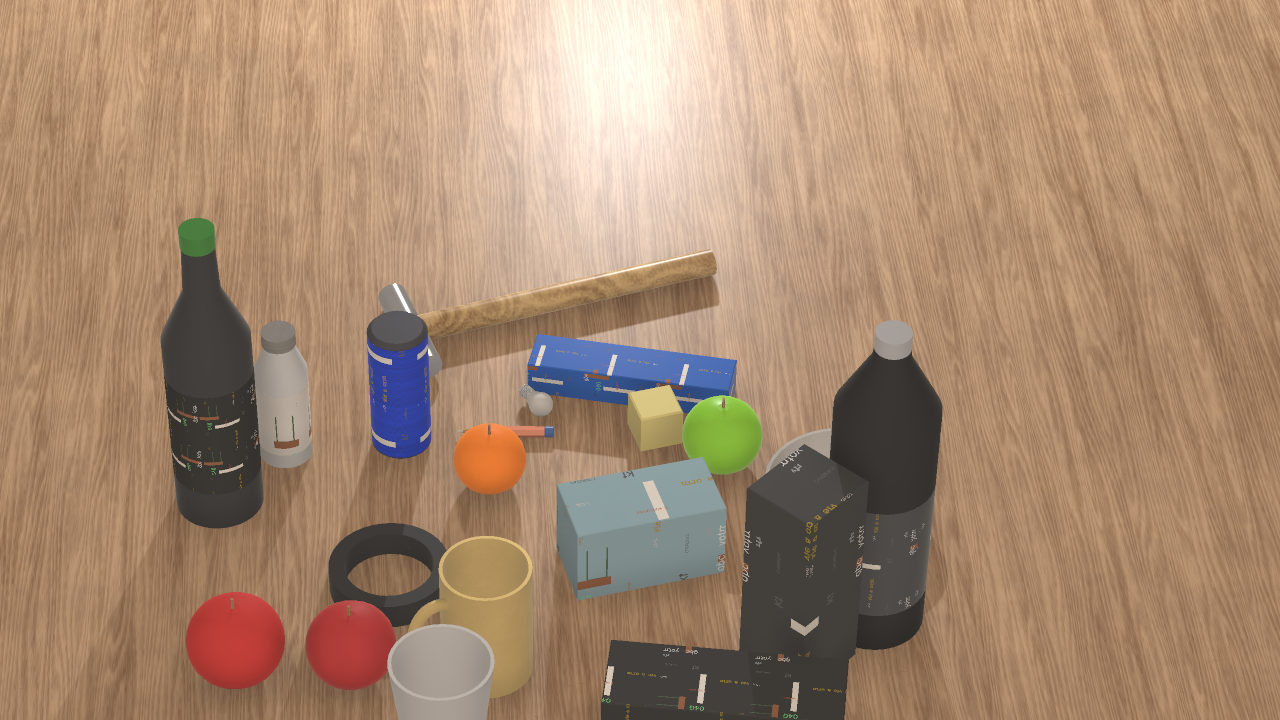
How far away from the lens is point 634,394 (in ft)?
9.954

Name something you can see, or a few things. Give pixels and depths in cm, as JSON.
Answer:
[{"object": "bottle", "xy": [898, 476], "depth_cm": 272.3}]

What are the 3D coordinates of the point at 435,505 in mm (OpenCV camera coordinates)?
(-179, 128, 2977)

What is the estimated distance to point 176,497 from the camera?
9.732 feet

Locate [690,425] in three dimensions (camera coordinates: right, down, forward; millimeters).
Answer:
(44, 58, 2985)

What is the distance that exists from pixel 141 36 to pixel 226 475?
0.757m

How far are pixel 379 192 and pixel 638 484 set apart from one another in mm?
566

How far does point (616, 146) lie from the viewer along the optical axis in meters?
3.380

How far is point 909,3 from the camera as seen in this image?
11.740 ft

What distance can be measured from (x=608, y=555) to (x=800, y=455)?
0.717 ft

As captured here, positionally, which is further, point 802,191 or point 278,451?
point 802,191

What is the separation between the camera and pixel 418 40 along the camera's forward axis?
3514 millimetres

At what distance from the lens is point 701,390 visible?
305.4cm

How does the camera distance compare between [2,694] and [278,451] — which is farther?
[278,451]

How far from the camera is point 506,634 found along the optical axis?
9.050 ft

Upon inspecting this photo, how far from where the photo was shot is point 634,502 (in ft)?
9.423

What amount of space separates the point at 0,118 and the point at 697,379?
0.814 meters

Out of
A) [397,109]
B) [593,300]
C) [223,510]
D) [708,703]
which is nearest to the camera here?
[708,703]
